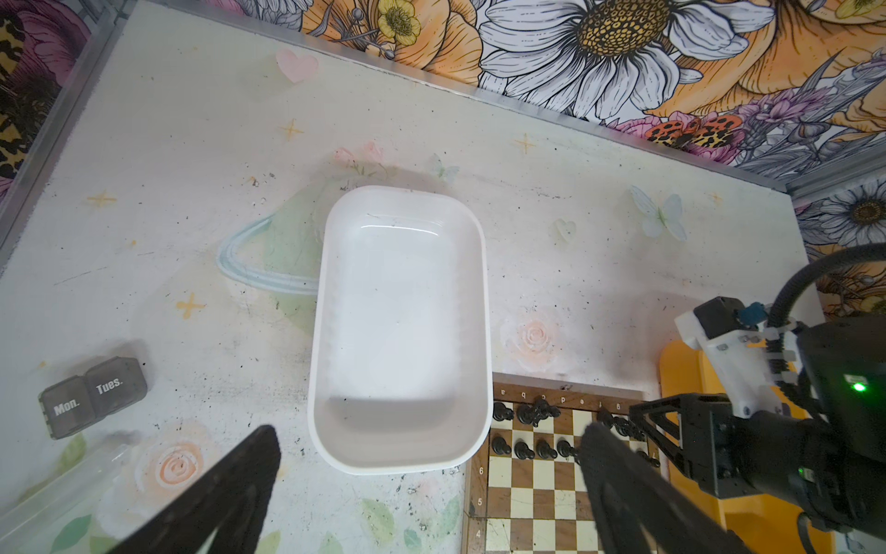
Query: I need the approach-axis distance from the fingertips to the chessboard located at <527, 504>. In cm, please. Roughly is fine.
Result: Around 12 cm.
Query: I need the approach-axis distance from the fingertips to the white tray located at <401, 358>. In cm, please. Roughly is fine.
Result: Around 20 cm.
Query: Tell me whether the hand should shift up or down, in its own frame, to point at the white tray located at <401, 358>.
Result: Down.
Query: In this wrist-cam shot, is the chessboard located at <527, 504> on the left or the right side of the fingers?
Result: Right.
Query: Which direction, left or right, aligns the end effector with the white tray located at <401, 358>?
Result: Left.
